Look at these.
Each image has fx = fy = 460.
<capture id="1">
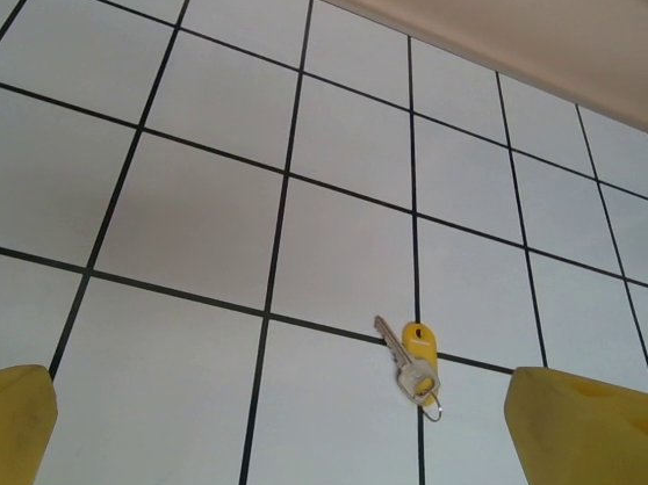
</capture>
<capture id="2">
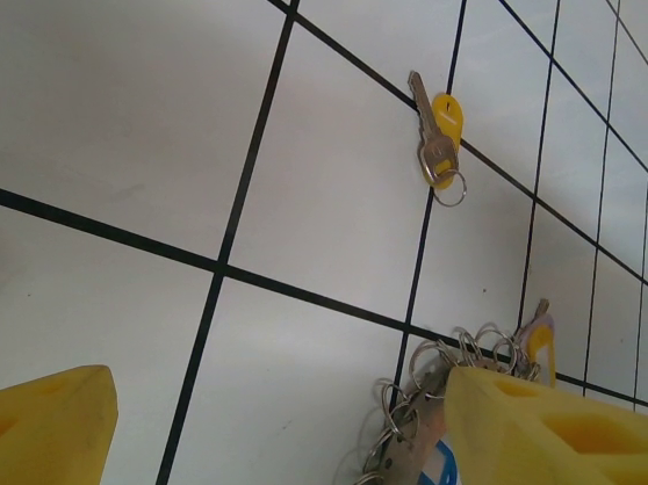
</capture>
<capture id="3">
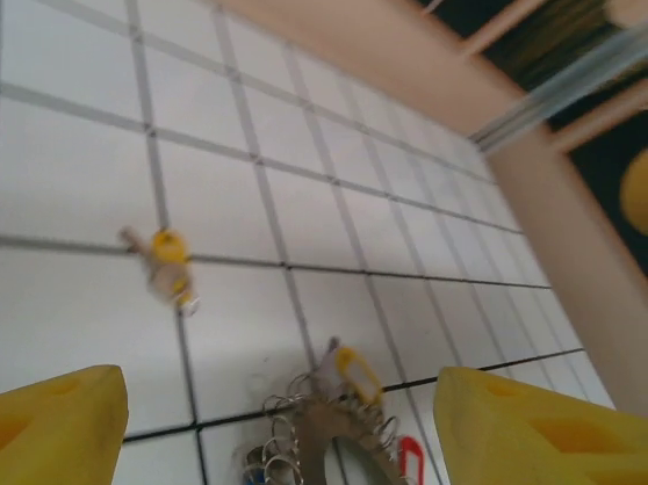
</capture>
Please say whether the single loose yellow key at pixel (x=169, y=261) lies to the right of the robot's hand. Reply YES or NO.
NO

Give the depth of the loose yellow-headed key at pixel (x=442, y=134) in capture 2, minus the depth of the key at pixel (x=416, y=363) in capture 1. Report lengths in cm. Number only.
-5.6

